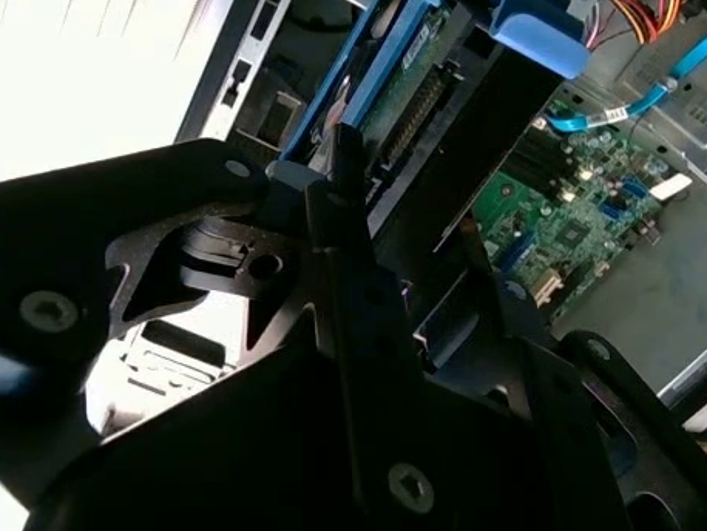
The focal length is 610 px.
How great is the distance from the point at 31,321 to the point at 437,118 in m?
0.087

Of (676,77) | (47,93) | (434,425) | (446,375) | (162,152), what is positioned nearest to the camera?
(434,425)

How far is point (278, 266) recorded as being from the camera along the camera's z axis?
0.383 feet

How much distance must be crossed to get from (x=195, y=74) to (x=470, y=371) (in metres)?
0.212

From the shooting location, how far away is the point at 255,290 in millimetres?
119

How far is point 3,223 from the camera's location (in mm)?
76

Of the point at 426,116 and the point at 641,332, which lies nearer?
the point at 426,116

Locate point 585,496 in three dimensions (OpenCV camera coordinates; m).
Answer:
(0.030, 0.029, 0.079)

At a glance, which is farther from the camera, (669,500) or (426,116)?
(426,116)

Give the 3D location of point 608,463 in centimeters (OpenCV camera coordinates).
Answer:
(3.6, 2.8, 8.6)

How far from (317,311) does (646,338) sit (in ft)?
1.416

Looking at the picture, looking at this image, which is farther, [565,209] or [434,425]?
[565,209]

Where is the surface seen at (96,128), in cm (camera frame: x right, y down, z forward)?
(-20.0, -10.6, 46.7)

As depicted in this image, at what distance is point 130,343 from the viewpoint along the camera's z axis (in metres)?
0.369

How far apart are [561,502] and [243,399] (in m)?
0.041

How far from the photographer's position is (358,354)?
82 millimetres

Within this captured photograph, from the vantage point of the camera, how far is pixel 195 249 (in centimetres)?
10.7

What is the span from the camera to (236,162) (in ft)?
0.364

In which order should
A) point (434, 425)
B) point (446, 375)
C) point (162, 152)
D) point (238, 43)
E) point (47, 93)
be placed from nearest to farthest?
point (434, 425) → point (162, 152) → point (446, 375) → point (238, 43) → point (47, 93)

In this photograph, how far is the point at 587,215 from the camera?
48.9 cm

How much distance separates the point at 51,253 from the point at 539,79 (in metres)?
0.092

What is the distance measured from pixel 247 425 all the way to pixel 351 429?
0.49 inches

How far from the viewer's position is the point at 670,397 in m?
0.396
